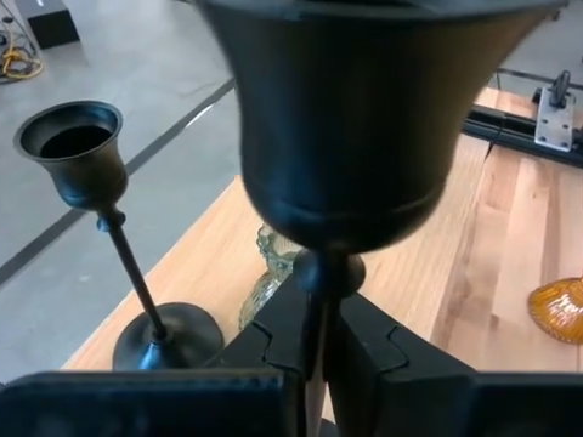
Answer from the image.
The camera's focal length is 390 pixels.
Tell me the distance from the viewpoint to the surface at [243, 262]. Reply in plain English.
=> About 0.295 m.
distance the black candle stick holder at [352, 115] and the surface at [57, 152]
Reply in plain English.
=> Best guess: 0.113 m.
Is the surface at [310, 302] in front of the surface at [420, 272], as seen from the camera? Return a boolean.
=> True
